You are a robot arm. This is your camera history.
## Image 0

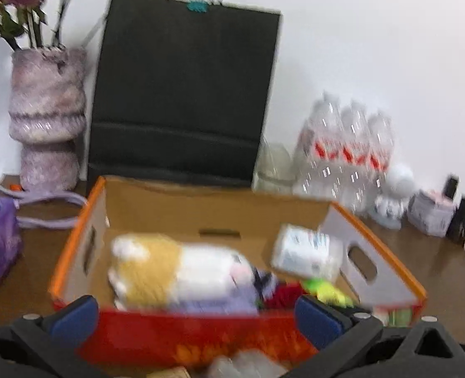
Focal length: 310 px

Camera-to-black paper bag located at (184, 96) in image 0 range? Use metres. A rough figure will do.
About 0.42 m
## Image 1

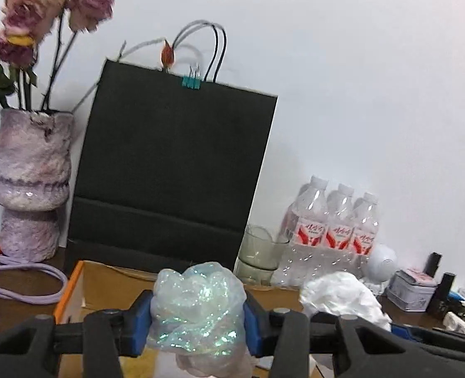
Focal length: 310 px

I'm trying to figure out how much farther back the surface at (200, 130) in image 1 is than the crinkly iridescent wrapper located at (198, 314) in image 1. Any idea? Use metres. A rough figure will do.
About 0.30 m
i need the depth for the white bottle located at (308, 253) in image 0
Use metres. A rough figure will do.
About 0.35 m
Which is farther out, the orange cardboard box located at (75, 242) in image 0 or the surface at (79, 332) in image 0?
The orange cardboard box located at (75, 242) in image 0
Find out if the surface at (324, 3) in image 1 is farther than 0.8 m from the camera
No
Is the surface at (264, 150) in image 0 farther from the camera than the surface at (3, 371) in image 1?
Yes
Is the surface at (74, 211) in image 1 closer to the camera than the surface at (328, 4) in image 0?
Yes
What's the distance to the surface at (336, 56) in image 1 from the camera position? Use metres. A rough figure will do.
About 0.54 m
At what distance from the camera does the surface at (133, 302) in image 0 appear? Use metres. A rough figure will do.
About 0.22 m
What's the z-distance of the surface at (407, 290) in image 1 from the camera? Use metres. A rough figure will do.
About 0.61 m
